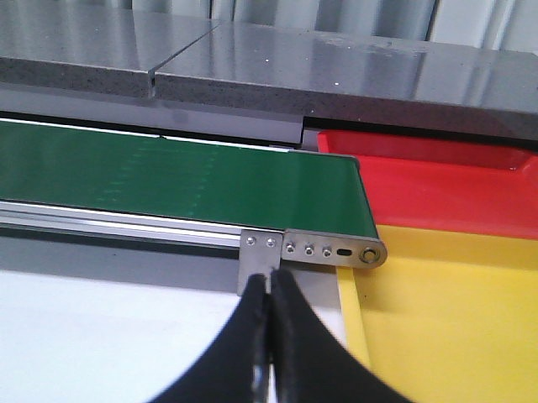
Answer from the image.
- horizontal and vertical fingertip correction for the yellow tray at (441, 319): 14 cm to the right, then 15 cm down
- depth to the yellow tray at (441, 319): 35 cm
